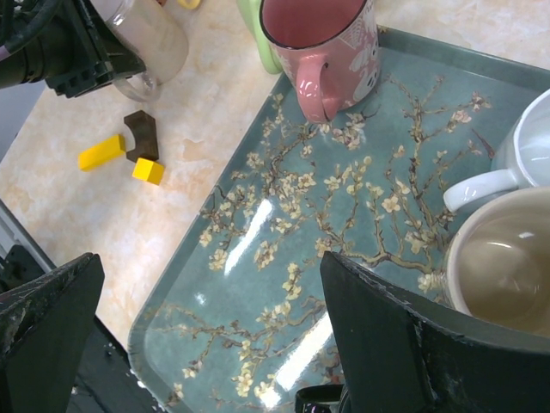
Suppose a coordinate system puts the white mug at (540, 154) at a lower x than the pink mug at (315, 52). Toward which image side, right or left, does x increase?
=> left
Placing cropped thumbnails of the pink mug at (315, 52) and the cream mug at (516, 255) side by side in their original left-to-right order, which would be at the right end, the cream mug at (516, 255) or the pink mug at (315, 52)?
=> the cream mug
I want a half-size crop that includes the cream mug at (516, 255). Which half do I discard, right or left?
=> left
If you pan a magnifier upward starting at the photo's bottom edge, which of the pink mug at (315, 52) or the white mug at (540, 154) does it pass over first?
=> the white mug
